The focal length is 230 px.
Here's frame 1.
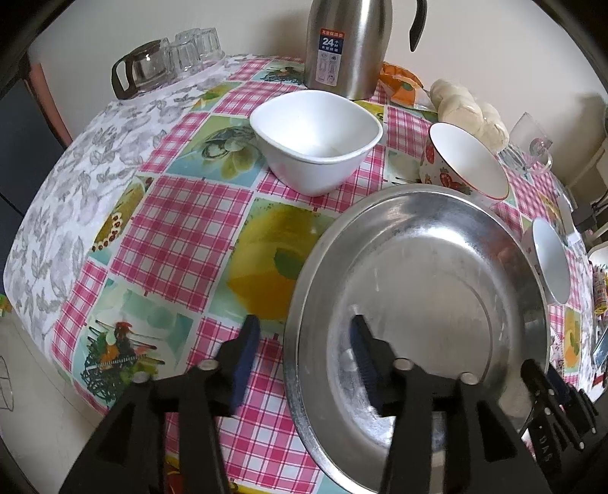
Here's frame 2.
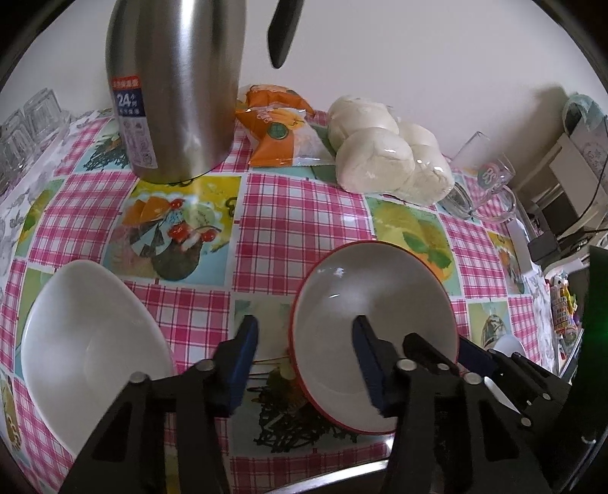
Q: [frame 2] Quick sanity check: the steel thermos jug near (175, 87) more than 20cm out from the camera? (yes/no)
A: no
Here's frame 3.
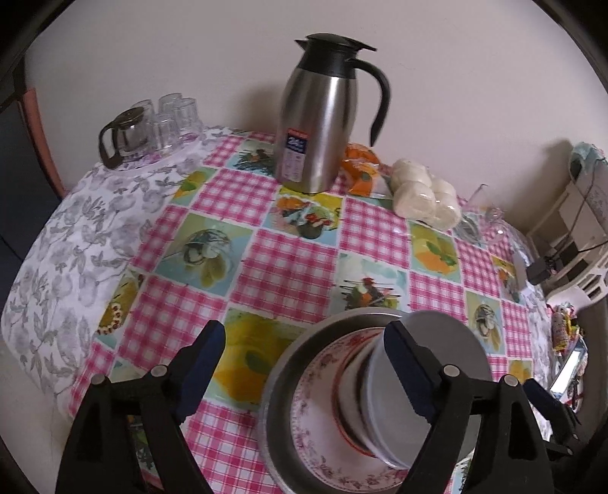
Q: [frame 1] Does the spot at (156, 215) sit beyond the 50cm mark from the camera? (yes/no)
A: no
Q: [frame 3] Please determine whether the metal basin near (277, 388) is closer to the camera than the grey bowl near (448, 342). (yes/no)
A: no
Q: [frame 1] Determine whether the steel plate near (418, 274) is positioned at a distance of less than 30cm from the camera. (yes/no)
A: yes
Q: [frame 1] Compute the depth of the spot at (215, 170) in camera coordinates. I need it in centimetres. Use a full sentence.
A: Along the camera's viewing axis, the spot at (215, 170) is 22.8cm out.
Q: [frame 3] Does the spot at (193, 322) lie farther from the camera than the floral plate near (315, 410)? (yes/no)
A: yes
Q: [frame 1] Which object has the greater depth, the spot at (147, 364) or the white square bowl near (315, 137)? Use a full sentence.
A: Seen from the camera, of the spot at (147, 364) and the white square bowl near (315, 137) the further one is the white square bowl near (315, 137).
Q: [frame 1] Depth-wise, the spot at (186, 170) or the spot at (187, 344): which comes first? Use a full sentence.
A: Between the spot at (186, 170) and the spot at (187, 344), the one that comes first in depth is the spot at (187, 344).
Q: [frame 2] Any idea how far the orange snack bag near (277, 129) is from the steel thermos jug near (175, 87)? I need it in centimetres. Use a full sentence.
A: The estimated distance from the steel thermos jug near (175, 87) to the orange snack bag near (277, 129) is 10.9cm.
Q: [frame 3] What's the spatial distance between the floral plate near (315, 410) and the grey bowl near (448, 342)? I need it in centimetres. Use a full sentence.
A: Between the floral plate near (315, 410) and the grey bowl near (448, 342), the distance is 13.9cm.
